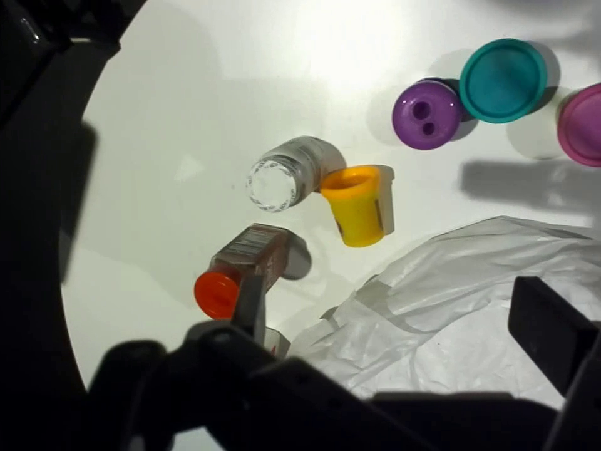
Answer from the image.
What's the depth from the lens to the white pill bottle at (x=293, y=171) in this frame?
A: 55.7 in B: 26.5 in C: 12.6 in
C

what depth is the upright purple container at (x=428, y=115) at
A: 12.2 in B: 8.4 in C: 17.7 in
A

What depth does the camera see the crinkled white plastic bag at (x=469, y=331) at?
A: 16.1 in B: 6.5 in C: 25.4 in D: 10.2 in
A

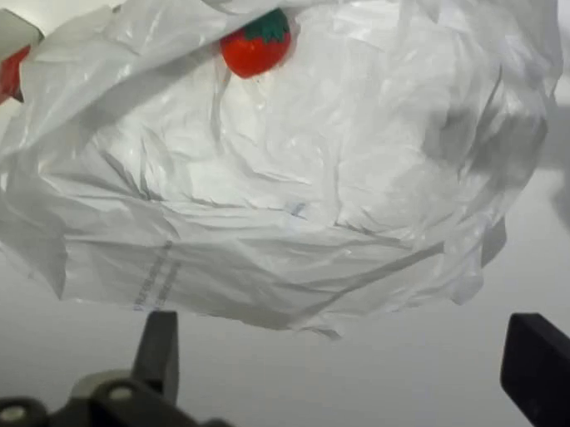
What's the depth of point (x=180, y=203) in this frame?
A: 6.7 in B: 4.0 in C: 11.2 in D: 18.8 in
D

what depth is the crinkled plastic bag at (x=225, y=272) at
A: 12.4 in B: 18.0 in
B

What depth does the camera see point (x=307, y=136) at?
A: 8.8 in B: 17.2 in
B

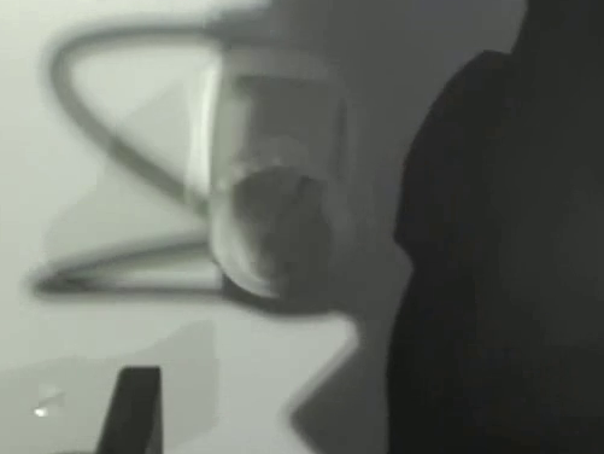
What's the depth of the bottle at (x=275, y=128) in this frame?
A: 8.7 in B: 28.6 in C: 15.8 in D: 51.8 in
A

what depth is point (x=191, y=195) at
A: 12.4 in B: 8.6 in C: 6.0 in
A

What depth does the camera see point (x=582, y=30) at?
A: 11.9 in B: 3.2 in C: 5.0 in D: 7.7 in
A

